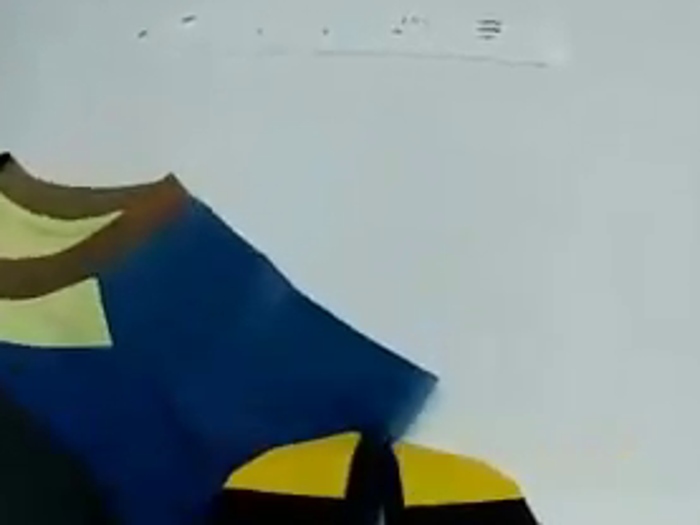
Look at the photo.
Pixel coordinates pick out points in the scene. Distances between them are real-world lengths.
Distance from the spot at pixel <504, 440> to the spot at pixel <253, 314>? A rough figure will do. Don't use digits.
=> eight centimetres
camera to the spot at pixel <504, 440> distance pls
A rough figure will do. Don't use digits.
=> twelve centimetres
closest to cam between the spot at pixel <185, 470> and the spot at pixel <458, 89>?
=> the spot at pixel <185, 470>
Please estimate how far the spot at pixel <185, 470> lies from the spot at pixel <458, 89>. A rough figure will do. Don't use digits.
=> nineteen centimetres
